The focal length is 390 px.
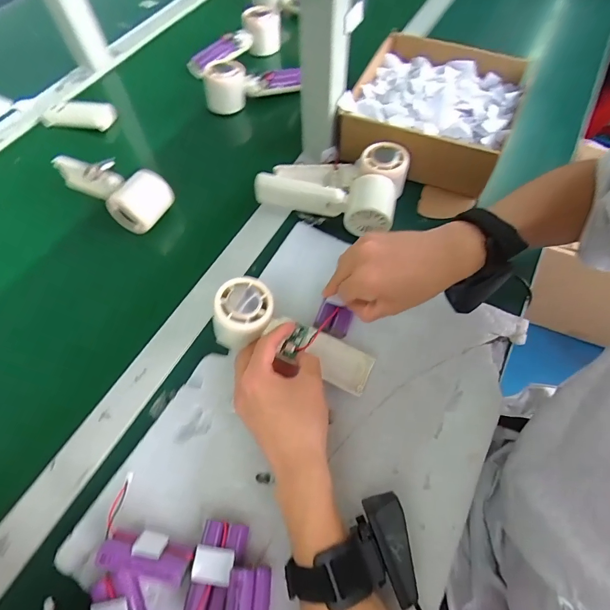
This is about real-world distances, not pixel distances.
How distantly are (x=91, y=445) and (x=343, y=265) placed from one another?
0.952ft

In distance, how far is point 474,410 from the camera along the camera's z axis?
0.368m

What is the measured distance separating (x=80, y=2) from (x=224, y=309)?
57.3 centimetres

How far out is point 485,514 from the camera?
415 mm

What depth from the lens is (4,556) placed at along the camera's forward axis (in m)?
0.324

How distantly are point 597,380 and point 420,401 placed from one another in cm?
14.0

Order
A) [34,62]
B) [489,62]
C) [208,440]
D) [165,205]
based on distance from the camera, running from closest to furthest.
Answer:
[208,440], [165,205], [489,62], [34,62]

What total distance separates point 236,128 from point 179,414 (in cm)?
48.1

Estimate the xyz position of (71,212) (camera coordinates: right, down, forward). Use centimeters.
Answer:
(-31.7, -12.5, 52.7)

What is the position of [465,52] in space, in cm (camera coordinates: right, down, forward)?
(22.6, -35.6, 54.7)

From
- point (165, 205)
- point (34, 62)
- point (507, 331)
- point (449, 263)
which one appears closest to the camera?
point (449, 263)

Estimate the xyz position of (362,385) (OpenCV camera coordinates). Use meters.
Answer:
(0.055, 0.078, 0.374)

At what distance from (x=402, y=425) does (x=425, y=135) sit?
33.2 centimetres

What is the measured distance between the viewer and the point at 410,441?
0.356 meters

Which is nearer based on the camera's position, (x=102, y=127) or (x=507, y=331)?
(x=507, y=331)

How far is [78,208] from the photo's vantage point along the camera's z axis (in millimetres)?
526

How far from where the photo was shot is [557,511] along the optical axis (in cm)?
27.1

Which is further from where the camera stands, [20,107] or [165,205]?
[20,107]

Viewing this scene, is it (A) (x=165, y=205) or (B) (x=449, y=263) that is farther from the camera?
(A) (x=165, y=205)

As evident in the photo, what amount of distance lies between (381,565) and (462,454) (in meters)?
0.124

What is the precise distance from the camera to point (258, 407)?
1.009 feet

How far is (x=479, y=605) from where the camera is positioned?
0.381 meters

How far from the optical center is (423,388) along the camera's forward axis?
377 mm
